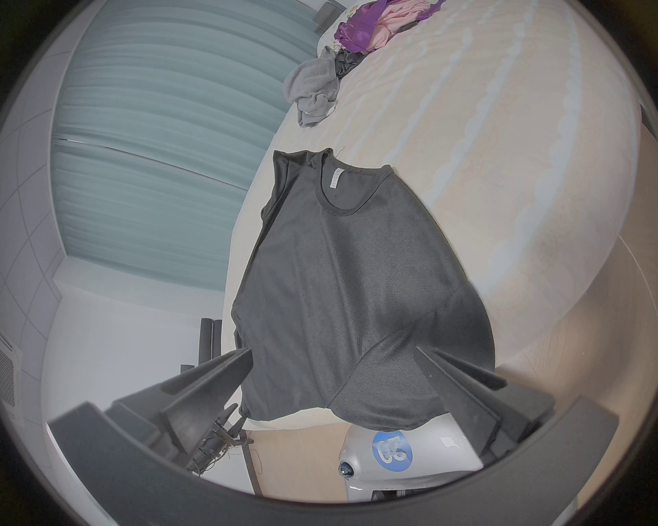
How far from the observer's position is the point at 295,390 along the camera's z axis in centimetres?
21.2

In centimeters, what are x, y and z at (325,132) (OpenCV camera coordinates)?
(-0.7, -28.3, 33.1)

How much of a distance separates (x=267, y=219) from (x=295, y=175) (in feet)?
0.43

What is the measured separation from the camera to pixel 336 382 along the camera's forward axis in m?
0.16

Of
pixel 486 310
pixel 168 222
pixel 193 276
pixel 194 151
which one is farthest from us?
pixel 193 276

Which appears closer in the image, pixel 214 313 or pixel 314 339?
pixel 314 339

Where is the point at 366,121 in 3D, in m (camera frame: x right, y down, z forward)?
(0.058, -0.220, 0.227)

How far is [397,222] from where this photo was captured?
152mm

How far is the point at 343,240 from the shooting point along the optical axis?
0.662 feet

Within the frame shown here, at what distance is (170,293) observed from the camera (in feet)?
6.09

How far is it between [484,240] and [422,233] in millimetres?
46

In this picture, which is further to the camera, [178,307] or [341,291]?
[178,307]

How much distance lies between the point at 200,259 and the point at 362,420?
2442mm

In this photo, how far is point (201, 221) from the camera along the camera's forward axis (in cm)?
159.6

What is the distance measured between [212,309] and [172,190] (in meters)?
1.62

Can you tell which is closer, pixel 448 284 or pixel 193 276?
pixel 448 284

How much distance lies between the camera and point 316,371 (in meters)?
0.18

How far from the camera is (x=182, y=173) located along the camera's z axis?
119.9 centimetres

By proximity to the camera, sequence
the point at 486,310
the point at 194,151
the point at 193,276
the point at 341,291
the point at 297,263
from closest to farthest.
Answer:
the point at 486,310 → the point at 341,291 → the point at 297,263 → the point at 194,151 → the point at 193,276

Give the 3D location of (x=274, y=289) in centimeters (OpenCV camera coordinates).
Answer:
(-10.6, 5.1, 33.7)

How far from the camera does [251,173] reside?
4.732ft

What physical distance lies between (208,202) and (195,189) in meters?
0.18

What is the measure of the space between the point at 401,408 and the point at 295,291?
0.20 metres
